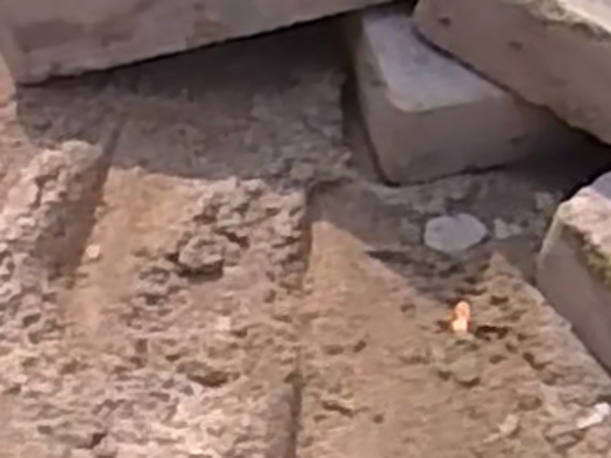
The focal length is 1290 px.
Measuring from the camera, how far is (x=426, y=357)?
587 mm

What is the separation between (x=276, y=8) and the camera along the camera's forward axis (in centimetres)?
59.8

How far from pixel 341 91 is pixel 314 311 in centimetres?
11.4

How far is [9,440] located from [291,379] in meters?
0.124

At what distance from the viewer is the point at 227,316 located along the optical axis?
578 millimetres

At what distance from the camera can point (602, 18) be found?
535 millimetres

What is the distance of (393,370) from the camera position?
0.583 meters

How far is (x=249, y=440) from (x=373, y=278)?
0.113m

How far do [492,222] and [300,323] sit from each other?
0.356 ft

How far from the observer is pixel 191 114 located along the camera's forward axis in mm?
635

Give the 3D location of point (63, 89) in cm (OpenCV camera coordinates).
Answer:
(-11.7, -6.8, 62.5)

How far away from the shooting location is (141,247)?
588mm

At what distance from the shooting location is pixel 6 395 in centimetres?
54.2

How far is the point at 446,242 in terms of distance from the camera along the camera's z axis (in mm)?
618

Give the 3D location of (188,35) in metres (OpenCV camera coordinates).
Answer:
(-0.055, -0.090, 0.605)

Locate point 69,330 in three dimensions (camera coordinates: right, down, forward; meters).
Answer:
(-0.104, 0.045, 0.564)
